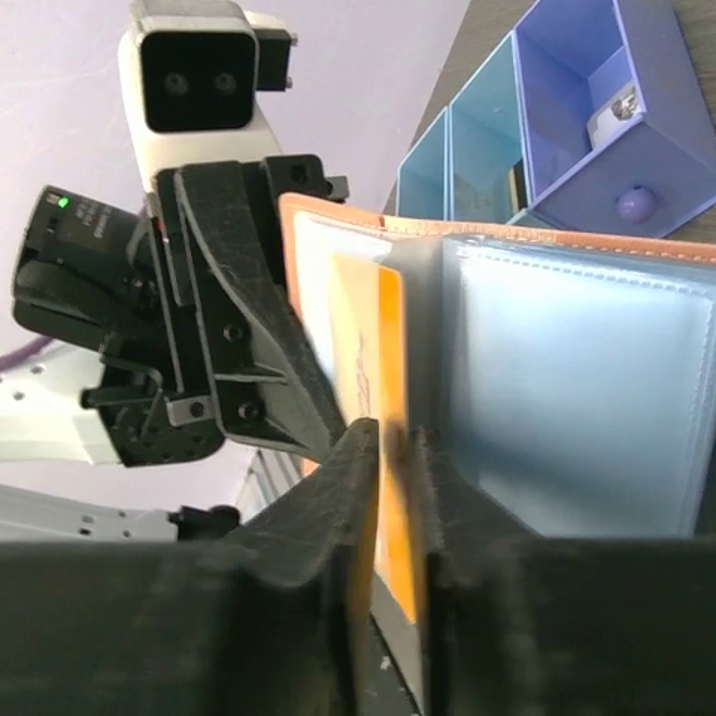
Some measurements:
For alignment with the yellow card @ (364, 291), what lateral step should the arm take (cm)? left: 0.7 centimetres
